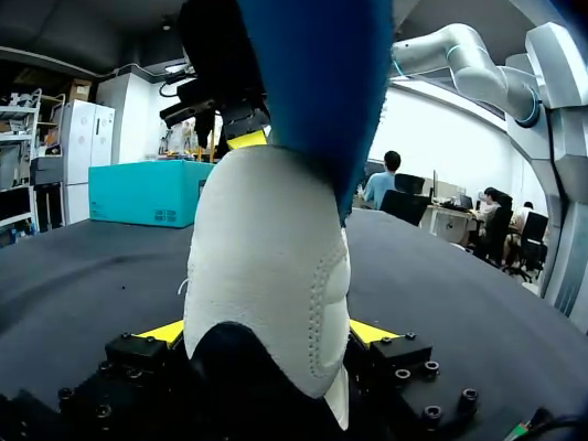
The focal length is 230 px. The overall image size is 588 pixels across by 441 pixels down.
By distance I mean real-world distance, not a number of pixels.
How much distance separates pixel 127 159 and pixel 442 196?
4798 mm

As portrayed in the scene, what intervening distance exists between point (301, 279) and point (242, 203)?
28 millimetres

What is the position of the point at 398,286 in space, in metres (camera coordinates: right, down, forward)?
(0.131, 0.078, 0.260)

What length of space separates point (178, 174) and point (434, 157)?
374.5 cm

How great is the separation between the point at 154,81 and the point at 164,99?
50.8 cm

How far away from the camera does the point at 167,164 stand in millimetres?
408

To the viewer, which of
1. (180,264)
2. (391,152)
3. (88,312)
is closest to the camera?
(88,312)

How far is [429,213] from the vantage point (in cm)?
277.3

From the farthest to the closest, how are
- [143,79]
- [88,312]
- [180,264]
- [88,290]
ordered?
[143,79]
[180,264]
[88,290]
[88,312]

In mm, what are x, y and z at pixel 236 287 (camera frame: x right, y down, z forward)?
(-15, 18, 59)

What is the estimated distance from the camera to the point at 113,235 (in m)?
0.34

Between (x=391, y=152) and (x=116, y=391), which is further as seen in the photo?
(x=391, y=152)

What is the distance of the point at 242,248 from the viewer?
64 millimetres

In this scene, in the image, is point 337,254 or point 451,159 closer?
point 337,254

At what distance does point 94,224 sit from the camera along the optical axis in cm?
39.9

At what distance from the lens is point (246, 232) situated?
6.6cm

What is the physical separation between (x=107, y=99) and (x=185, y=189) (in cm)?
381.9

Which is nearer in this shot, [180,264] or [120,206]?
[180,264]

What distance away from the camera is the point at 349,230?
1.789ft

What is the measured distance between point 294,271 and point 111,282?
0.771ft

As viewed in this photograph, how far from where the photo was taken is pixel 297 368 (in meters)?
0.06

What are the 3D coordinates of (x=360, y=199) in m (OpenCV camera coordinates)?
(0.775, -0.254, 2.643)

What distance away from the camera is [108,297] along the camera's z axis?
0.523ft
